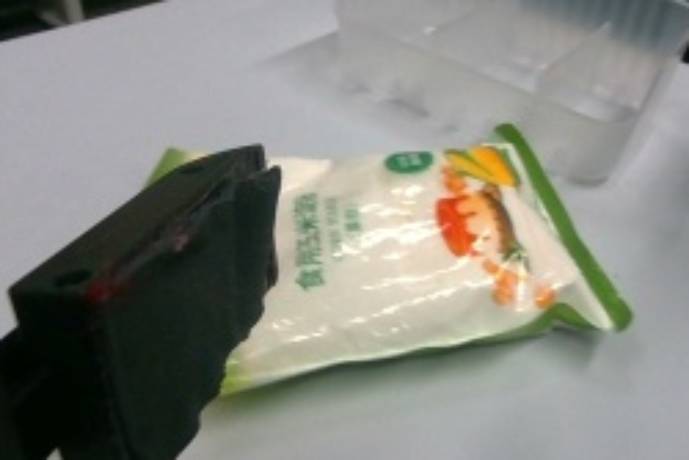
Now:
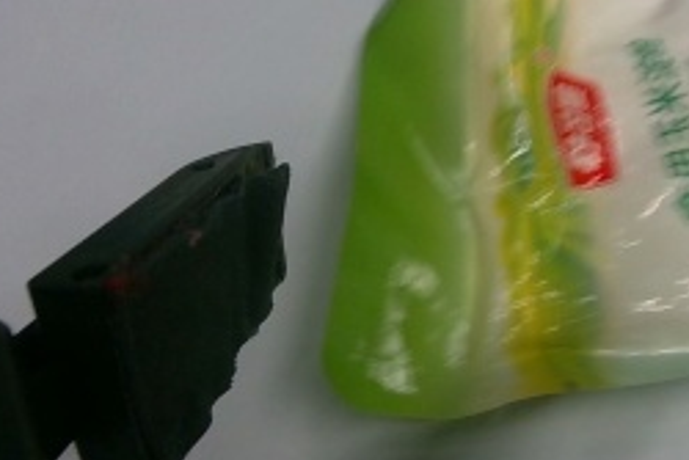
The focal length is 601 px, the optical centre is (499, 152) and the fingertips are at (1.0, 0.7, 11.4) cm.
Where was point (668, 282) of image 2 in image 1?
[285, 325]
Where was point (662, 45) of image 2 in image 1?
[313, 195]
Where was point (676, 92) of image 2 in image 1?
[312, 219]
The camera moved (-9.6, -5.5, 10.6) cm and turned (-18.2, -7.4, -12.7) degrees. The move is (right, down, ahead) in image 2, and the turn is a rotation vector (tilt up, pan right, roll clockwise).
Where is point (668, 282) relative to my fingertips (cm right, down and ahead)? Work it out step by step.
Match in image 1: (285, 325)
Lens distortion: small
With the camera's turn undone = (285, 325) rotated by (18.2, 7.4, 12.7) degrees = (364, 89)
Parallax in x = 364 − 668 = -304 px
Pixels from centre = 364 − 499 = -135 px
Depth = (focal length × move right − pixels from centre × move ahead) ÷ parallax = (601 × (-9.6) − (-135) × 10.6) ÷ (-304) = (-5769.6 − (-1431)) ÷ (-304) = -4338.6 ÷ (-304) = 14.3 cm
Right of the camera = (x − centre x) × depth ÷ focal length = (668 − 499) × 14.3 ÷ 601 = 4.0 cm
Down from the camera = (y − centre y) × depth ÷ focal length = (282 − 152) × 14.3 ÷ 601 = 3.1 cm
From the fingertips = (right, down, depth) − fingertips = (4.0, 3.1, 14.3) − (1.0, 0.7, 11.4) = (3.0, 2.4, 2.9) cm
Is that point where the fingertips would close? no
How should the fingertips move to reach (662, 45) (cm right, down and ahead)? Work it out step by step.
Match in image 1: (313, 195)
Lens distortion: small
With the camera's turn undone = (313, 195) rotated by (18.2, 7.4, 12.7) degrees = (406, -30)
Parallax in x = 406 − 662 = -256 px
Pixels from centre = 406 − 499 = -93 px
Depth = (focal length × move right − pixels from centre × move ahead) ÷ parallax = (601 × (-9.6) − (-93) × 10.6) ÷ (-256) = (-5769.6 − (-985.8)) ÷ (-256) = -4783.8 ÷ (-256) = 18.7 cm
Right of the camera = (x − centre x) × depth ÷ focal length = (662 − 499) × 18.7 ÷ 601 = 5.1 cm
Down from the camera = (y − centre y) × depth ÷ focal length = (45 − 152) × 18.7 ÷ 601 = -3.3 cm
From the fingertips = (right, down, depth) − fingertips = (5.1, -3.3, 18.7) − (1.0, 0.7, 11.4) = (4.1, -4.0, 7.3) cm
Is that point where the fingertips would close? no
